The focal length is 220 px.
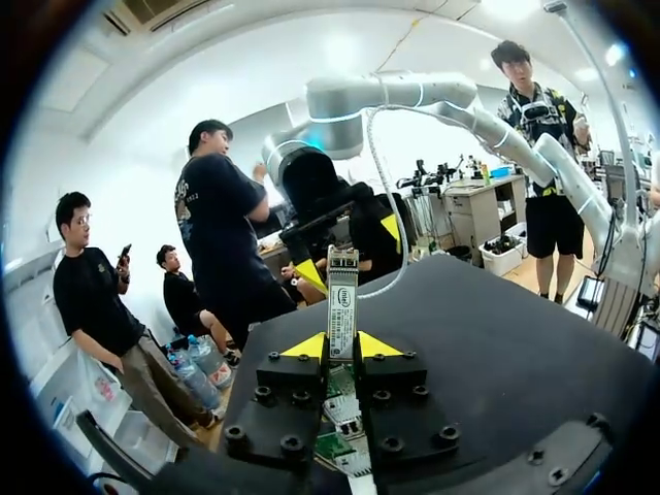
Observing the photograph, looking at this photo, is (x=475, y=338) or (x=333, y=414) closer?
(x=333, y=414)

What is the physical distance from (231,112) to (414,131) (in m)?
2.508

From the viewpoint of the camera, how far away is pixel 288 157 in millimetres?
237

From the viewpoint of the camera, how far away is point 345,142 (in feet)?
1.211

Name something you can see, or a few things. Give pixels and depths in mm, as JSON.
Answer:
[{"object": "optical module", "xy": [340, 296], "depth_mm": 110}]

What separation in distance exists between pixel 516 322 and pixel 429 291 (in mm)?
246

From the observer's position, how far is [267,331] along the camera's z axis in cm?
58.5

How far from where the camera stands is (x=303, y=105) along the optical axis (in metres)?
2.454

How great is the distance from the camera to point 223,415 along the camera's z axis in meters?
0.994

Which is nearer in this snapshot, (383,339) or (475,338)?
(475,338)

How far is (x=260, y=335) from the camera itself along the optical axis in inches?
22.45

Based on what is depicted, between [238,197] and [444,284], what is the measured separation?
28.97 inches

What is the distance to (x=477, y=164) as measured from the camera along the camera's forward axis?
7.819 feet

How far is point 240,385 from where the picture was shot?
38.2cm

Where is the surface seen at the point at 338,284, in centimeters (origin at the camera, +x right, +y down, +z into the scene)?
(-0.1, 1.6, 11.1)

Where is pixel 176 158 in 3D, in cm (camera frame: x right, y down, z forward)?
(-226.6, -130.3, 216.0)

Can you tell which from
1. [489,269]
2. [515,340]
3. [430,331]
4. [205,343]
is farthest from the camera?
[489,269]

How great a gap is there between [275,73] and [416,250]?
289.8 centimetres
